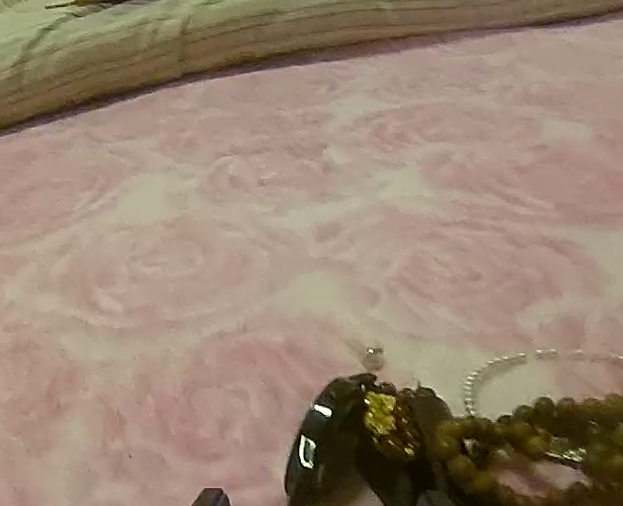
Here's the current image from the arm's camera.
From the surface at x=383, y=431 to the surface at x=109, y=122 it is 46.6 centimetres.
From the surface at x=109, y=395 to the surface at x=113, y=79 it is 44.3 centimetres.
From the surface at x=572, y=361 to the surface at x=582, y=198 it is 15.3 centimetres.
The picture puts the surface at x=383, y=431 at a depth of 19.3 centimetres.
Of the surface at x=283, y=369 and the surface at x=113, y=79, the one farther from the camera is the surface at x=113, y=79.
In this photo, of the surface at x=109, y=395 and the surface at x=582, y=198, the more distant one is the surface at x=582, y=198.
